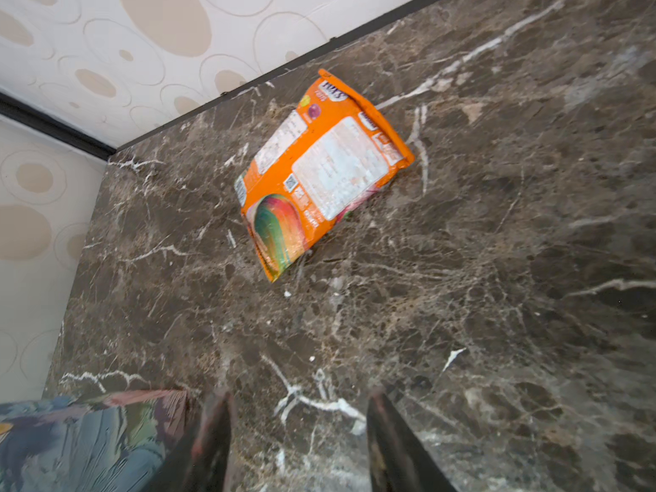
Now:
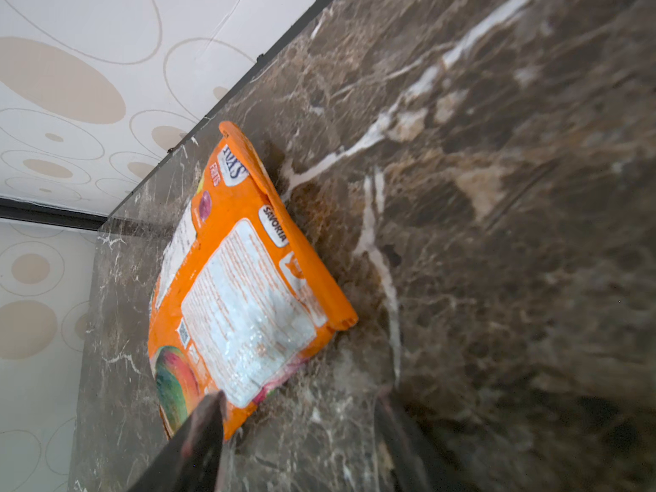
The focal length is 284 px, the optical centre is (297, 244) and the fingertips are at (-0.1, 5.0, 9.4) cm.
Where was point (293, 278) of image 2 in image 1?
[380, 144]
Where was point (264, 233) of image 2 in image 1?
[362, 124]
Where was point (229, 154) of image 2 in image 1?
[329, 86]
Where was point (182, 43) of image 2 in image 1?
[282, 13]
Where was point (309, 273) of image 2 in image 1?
[391, 139]
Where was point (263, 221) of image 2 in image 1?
[361, 118]
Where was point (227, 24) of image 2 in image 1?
[320, 10]
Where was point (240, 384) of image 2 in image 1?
[333, 203]
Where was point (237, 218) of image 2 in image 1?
[343, 116]
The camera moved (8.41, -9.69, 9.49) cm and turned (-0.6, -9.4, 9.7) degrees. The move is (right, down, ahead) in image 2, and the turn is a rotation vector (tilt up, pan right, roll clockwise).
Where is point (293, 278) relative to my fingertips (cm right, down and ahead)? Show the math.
In image 1: (380, 144)
Lens distortion: small, but non-square pixels can throw off triangulation
Depth ≈ 10.6 cm
Right of the camera = (x - centre x) * depth / focal length = (293 - 297) * 10.6 / 284 = -0.1 cm
Down from the camera = (y - centre y) * depth / focal length = (278 - 244) * 10.6 / 284 = 1.3 cm
Offset = (right, down, depth) - fingertips = (-0.1, 1.3, 10.6) - (-0.1, 5.0, 9.4) = (0.0, -3.7, 1.2) cm
Would the fingertips close on that exact spot? no
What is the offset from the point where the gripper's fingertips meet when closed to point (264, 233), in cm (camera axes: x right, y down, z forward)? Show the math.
In image 1: (362, 124)
Lens distortion: small, but non-square pixels can throw off triangulation
Depth ≈ 11.7 cm
Right of the camera = (x - centre x) * depth / focal length = (264 - 297) * 11.7 / 284 = -1.4 cm
Down from the camera = (y - centre y) * depth / focal length = (233 - 244) * 11.7 / 284 = -0.5 cm
Offset = (right, down, depth) - fingertips = (-1.4, -0.5, 11.7) - (-0.1, 5.0, 9.4) = (-1.3, -5.5, 2.3) cm
Would the fingertips close on that exact spot? no
